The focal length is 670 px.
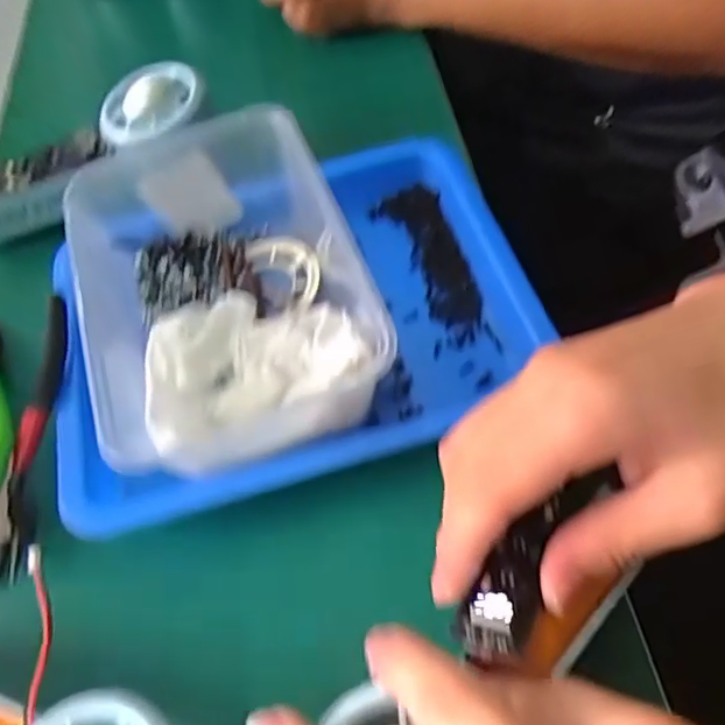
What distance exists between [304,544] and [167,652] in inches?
2.64

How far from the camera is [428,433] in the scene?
0.891 feet

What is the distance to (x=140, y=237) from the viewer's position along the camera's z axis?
0.342 meters

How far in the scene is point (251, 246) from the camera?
1.176ft

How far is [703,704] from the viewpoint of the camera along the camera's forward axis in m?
0.297

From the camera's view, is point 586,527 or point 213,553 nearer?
point 586,527

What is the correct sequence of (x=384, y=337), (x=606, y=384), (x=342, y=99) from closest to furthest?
1. (x=606, y=384)
2. (x=384, y=337)
3. (x=342, y=99)

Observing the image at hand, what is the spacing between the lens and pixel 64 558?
27.3 cm

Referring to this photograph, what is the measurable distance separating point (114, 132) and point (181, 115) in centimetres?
3.9

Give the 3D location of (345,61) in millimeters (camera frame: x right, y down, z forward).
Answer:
(-12, -207, 459)

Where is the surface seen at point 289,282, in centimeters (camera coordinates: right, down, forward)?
(-3.7, -4.1, 34.2)

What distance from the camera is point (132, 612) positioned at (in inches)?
10.59

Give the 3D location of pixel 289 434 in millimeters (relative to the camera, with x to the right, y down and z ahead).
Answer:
(-30, 29, 273)

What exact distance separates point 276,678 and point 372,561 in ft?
0.187

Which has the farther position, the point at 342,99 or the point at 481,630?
the point at 342,99

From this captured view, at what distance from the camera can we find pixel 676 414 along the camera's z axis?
0.651 feet

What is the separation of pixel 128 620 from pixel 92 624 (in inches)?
0.53

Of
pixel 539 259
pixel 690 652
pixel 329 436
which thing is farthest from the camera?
pixel 539 259

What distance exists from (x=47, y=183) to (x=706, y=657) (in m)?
0.409

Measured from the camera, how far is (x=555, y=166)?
53.7cm

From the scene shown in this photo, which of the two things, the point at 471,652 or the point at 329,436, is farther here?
the point at 329,436

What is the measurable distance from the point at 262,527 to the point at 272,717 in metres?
0.102

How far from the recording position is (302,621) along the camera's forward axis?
265 mm
